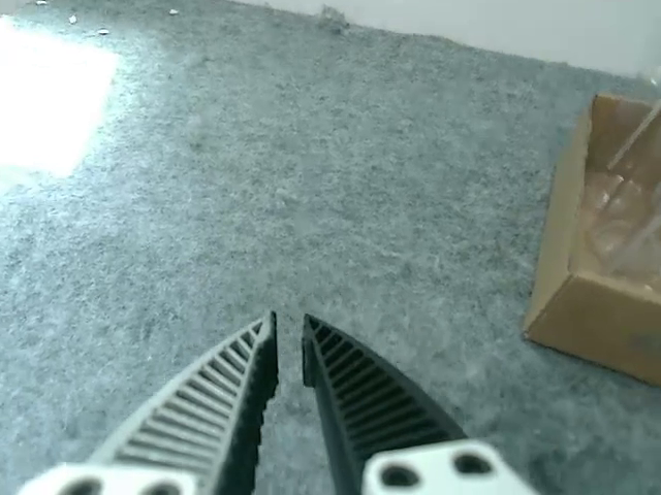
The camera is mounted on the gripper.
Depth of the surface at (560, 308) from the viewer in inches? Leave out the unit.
7.7
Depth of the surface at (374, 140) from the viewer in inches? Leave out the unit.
11.6
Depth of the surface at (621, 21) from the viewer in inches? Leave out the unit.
14.8
